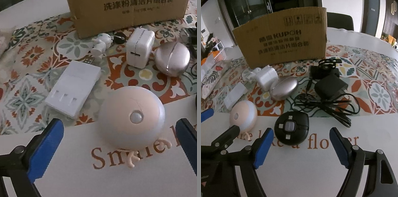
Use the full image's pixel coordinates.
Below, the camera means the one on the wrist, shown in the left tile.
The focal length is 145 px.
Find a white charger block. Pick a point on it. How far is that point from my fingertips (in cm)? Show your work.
Where the fingertips would meet: at (119, 117), depth ≈ 13.1 cm
White charger block: at (140, 47), depth ≈ 17.4 cm
Ahead = object depth - fingertip depth = 17.4 - 13.1 = 4.3 cm
Right of the fingertips ≈ 2.6 cm
Down from the fingertips ≈ -7.4 cm
Distance = √(ahead² + right² + down²) = √(4.3² + 2.6² + (-7.4)²) = 8.9 cm
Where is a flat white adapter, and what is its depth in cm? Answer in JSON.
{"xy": [73, 91], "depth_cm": 17.2}
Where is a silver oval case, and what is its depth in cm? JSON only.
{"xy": [172, 58], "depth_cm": 18.0}
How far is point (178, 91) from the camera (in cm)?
18.3
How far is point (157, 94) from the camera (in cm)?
18.2
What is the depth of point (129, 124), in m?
0.129
